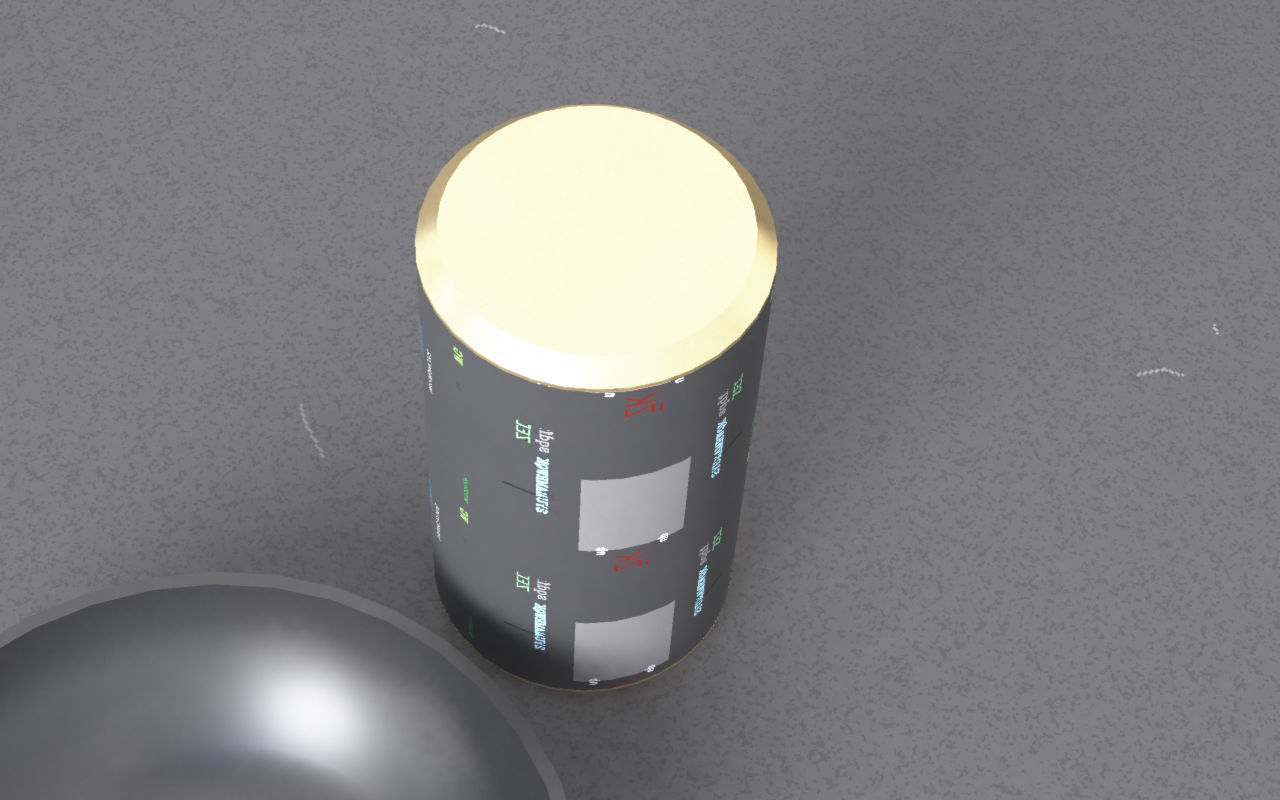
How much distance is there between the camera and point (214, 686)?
48.4 centimetres

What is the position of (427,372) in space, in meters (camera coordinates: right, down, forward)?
(-0.040, -0.005, 0.441)

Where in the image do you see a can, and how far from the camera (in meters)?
(590, 387), 0.407 meters

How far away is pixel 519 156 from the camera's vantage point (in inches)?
16.98

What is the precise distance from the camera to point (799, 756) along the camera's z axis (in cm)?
49.9

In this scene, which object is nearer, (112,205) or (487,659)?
(487,659)

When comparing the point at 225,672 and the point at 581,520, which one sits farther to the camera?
the point at 225,672

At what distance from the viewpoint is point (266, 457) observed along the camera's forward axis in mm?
536

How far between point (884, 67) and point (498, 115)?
10.2cm

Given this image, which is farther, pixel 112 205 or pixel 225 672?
pixel 112 205

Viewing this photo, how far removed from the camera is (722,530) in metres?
0.475

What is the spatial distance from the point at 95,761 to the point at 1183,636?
0.777ft

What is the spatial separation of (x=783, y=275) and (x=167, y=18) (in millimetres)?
178

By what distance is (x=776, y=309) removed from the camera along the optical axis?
0.567 meters

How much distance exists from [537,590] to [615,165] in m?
0.091

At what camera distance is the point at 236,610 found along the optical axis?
18.87 inches

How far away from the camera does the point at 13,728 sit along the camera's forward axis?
472mm

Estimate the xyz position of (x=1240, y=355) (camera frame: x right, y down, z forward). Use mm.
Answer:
(145, -11, 565)
